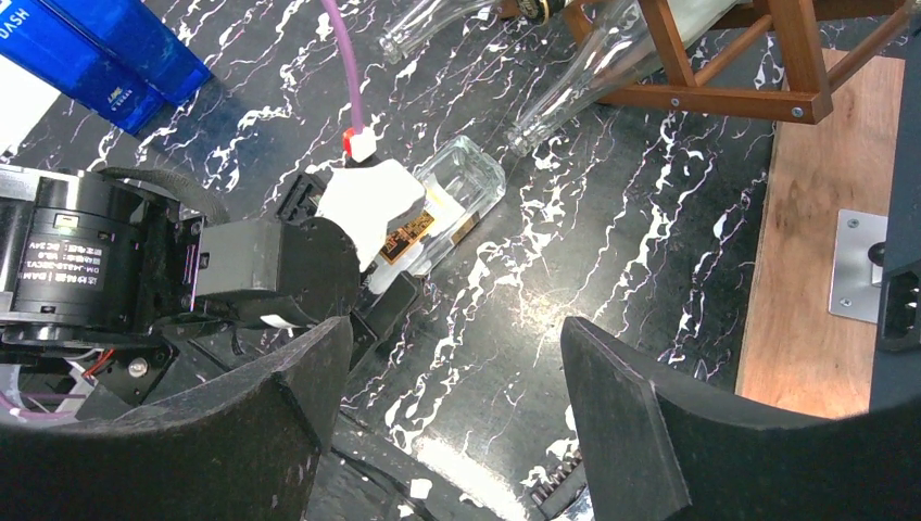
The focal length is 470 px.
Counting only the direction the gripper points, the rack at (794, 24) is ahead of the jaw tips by 20.9 cm.
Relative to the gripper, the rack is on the right.
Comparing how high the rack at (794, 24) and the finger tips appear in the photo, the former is higher.
